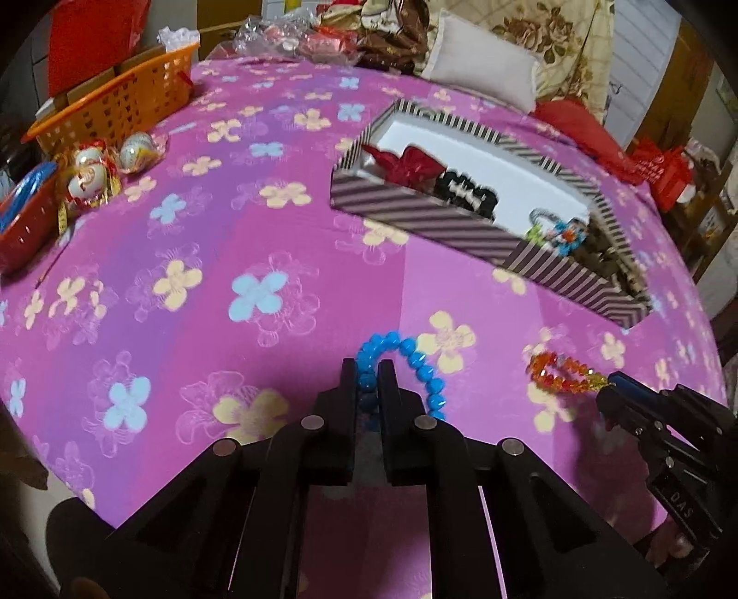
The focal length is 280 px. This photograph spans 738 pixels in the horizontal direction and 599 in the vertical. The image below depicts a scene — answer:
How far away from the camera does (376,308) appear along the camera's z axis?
17.4 cm

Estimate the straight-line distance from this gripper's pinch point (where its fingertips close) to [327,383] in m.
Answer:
0.026

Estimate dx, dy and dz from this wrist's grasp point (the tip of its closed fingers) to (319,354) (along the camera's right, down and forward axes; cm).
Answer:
(-2.5, -0.6, 2.3)

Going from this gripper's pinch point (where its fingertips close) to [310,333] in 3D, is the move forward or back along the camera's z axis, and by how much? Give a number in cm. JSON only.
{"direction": "forward", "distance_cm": 2.8}

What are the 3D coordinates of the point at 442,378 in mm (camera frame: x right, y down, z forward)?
(45, 44, 155)

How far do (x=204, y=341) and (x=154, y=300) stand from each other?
0.054m

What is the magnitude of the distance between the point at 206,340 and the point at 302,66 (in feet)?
2.335

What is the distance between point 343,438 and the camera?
74mm

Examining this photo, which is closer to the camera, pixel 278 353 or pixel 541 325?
pixel 278 353

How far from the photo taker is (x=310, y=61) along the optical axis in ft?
1.939

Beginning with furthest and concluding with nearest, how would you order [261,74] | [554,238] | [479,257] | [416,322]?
[261,74]
[554,238]
[479,257]
[416,322]

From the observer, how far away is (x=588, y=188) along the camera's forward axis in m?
0.296

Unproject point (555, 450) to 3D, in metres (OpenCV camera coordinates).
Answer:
(0.124, 0.097, 0.135)

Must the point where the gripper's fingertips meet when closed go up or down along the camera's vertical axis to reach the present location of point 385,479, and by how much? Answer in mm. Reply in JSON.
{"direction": "down", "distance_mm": 54}

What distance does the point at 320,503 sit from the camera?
11.1 cm

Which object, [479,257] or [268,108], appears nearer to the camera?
[479,257]

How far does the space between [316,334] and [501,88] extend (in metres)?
0.963

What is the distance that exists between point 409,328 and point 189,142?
12.91 inches

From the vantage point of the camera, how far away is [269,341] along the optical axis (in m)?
0.153

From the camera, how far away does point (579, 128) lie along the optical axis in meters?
0.544

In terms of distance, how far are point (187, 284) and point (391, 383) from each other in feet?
0.488

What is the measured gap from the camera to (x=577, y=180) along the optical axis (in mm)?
296

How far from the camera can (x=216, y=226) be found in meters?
0.193

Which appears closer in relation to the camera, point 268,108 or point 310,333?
point 310,333

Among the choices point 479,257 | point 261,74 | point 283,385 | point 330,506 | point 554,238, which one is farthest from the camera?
point 261,74

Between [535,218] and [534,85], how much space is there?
90.2 centimetres

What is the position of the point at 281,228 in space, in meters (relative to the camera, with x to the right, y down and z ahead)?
(-0.062, -0.054, 0.199)
